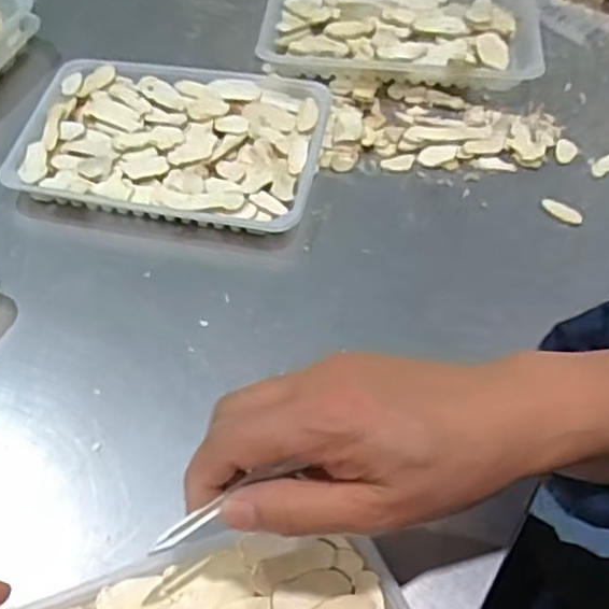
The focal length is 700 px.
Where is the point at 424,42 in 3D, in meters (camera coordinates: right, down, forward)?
(0.095, -0.217, 0.672)

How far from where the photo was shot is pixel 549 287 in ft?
1.731

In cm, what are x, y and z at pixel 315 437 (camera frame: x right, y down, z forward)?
(0.3, 5.3, 26.9)

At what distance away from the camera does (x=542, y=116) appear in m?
0.643

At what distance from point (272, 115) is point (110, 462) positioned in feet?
1.041

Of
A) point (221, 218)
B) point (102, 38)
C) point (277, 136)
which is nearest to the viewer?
point (221, 218)

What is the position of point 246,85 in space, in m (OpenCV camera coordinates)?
(-0.053, -0.173, 0.607)

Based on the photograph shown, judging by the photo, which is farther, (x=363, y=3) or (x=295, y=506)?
(x=363, y=3)

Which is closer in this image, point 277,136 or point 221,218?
point 221,218

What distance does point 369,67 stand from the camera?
64.9 cm

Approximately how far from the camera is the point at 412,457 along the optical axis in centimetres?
27.2

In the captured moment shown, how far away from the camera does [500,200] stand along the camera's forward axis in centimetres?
57.6

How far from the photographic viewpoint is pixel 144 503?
1.279ft

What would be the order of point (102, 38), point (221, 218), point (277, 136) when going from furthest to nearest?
point (102, 38) → point (277, 136) → point (221, 218)

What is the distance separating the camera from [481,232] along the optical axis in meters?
0.555

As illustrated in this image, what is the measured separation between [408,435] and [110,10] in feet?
2.035

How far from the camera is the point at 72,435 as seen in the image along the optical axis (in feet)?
1.351

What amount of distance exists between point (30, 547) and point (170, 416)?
0.387 ft

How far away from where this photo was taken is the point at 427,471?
27.3cm

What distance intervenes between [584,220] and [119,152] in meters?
0.355

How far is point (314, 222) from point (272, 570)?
280 mm

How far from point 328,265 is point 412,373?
0.745ft
